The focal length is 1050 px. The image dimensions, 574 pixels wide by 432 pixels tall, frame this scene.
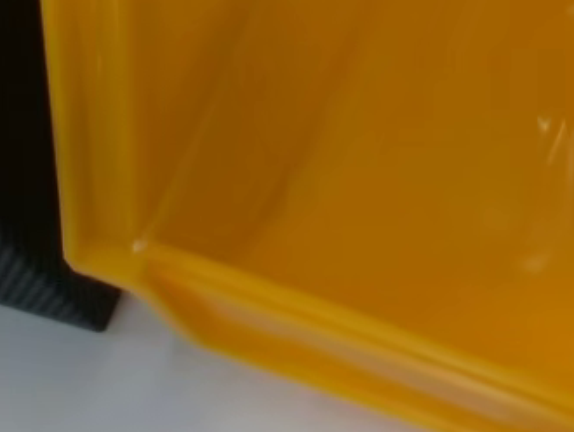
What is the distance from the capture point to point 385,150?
0.255m

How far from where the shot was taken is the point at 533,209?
244mm

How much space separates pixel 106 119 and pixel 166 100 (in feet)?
0.042

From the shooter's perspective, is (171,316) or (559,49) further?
(559,49)

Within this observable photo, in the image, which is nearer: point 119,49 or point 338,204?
point 119,49

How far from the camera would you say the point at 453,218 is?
24.5cm

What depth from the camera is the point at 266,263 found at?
0.805 feet

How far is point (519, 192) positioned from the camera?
0.806 ft

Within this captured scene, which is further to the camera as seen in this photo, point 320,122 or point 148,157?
point 320,122

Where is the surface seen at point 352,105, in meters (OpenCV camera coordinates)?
(0.016, -0.028, 0.261)

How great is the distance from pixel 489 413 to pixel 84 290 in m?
0.093

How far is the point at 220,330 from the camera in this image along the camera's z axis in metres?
0.200

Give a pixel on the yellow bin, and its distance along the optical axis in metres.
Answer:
(461, 70), 0.261 metres

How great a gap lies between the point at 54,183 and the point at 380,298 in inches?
3.11

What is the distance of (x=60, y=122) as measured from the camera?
0.550ft

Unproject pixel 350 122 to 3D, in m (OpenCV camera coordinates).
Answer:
(0.016, -0.023, 0.259)

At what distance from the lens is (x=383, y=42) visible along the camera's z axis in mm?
267
